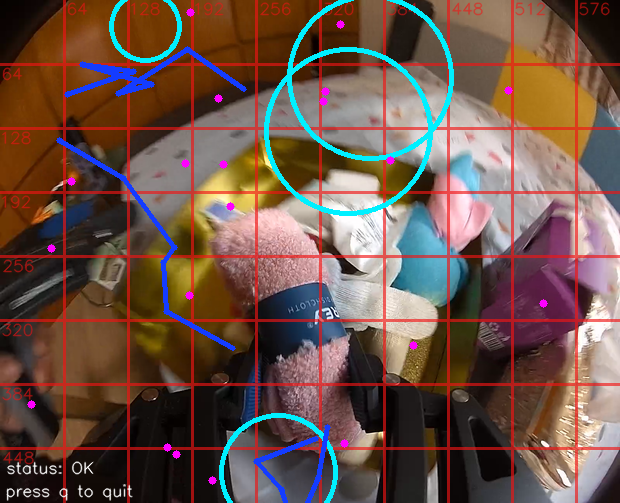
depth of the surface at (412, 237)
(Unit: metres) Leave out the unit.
0.156
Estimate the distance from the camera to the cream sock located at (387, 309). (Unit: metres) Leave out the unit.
0.142
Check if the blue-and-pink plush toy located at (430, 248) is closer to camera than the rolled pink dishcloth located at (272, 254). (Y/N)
N.
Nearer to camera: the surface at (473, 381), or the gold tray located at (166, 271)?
surface at (473, 381)
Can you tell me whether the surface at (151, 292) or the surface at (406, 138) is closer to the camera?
surface at (151, 292)
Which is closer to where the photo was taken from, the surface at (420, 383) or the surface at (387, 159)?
surface at (420, 383)
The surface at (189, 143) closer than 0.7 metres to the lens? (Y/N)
Y.
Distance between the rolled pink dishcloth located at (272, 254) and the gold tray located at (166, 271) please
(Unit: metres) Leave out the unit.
0.171
